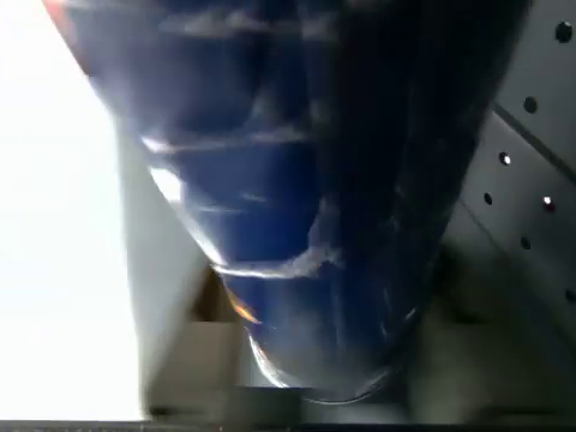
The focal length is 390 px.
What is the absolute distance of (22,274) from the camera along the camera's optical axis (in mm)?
217

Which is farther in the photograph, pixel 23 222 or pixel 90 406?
pixel 23 222

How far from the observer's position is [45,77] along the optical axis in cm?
35.0

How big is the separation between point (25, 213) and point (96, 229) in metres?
0.06

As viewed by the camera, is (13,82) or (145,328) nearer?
(145,328)

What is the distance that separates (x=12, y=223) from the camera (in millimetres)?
242

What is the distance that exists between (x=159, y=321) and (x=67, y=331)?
47 millimetres

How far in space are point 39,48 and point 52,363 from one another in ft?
1.10

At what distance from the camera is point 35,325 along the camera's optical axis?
0.20 m

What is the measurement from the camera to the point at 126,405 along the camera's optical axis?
0.16 m

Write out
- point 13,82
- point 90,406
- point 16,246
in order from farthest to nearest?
point 13,82 > point 16,246 > point 90,406

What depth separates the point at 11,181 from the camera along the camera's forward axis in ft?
0.88

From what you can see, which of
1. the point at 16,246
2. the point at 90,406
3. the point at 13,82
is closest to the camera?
the point at 90,406

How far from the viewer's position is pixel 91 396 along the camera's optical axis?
0.17 m

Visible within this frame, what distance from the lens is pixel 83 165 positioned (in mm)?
266

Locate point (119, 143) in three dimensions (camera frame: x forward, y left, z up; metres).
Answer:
(0.274, 0.114, 0.050)

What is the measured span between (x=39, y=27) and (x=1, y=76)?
0.10 meters

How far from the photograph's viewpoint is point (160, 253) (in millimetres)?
208

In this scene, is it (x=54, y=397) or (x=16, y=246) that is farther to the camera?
(x=16, y=246)

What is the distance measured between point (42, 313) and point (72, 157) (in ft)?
0.38

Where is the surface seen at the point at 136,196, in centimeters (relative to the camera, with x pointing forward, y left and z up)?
(23.9, 9.0, 1.2)

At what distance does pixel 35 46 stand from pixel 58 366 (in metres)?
0.35

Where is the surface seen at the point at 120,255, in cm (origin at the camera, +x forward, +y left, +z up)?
(21.3, 8.8, -2.0)
